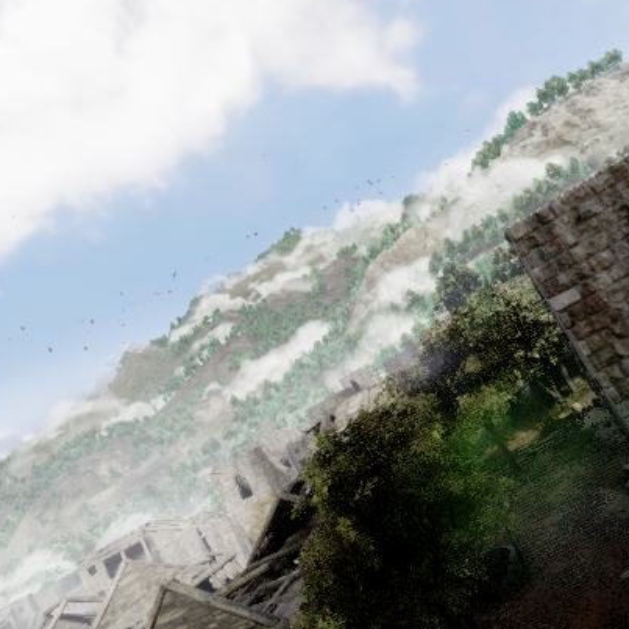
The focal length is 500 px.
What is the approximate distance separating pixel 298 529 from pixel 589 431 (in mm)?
20481

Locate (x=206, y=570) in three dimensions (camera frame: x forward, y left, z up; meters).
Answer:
(41.22, 8.38, -20.38)

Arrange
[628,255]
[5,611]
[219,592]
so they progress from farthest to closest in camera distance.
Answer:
[5,611], [219,592], [628,255]

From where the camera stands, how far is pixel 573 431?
74.8 ft

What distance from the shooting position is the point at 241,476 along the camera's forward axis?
5918 cm

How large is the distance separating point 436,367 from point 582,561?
39.3 feet

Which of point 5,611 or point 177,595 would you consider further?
point 5,611

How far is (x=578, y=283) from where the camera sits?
1178cm

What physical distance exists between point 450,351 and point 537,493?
293 inches

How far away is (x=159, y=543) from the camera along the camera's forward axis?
6131cm

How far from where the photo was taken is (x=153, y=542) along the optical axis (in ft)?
201

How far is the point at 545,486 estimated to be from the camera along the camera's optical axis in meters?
20.7

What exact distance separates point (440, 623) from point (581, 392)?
774 inches

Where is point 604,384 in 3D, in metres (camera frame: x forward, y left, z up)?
(11.52, -7.03, -1.70)

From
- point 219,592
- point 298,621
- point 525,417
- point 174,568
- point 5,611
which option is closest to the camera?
point 298,621

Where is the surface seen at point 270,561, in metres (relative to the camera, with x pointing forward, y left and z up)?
(29.30, 2.37, -14.12)

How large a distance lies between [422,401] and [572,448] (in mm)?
11441

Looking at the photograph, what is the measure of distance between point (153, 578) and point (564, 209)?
4092cm

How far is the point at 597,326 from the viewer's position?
11627 mm

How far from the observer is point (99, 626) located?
38.8 m

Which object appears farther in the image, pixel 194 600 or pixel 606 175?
pixel 194 600

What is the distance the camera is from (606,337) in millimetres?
11546
